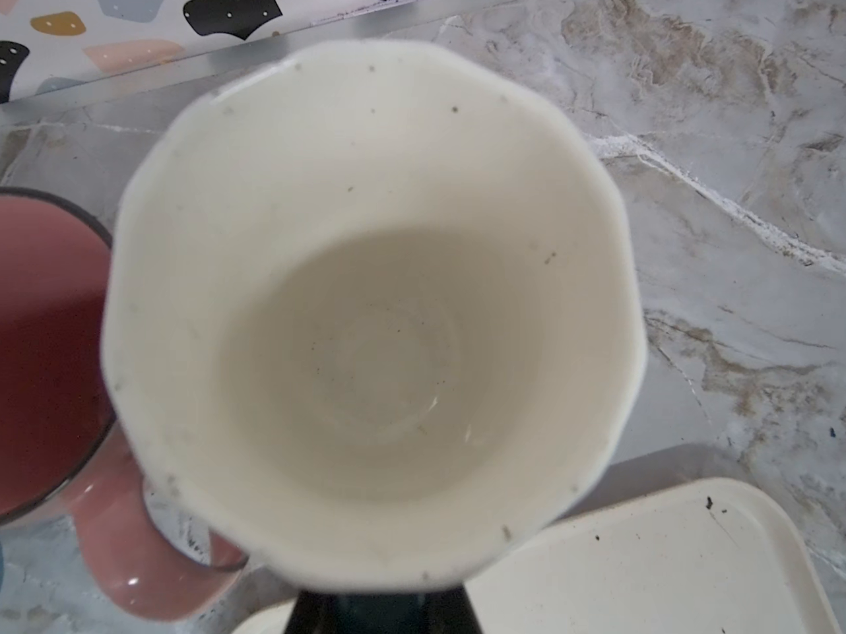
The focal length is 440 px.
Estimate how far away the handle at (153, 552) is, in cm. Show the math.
Real size ≈ 4.8 cm
Opposite edges: (79, 478), (207, 606)
Size in the image = √((207 − 79)² + (606 − 478)²) = 181 px
Distance = focal length × real size ÷ size in the image = 440 × 4.8 ÷ 181 = 11.7 cm
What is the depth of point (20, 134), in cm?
26.8
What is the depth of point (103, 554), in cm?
11.1
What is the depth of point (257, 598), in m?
0.207
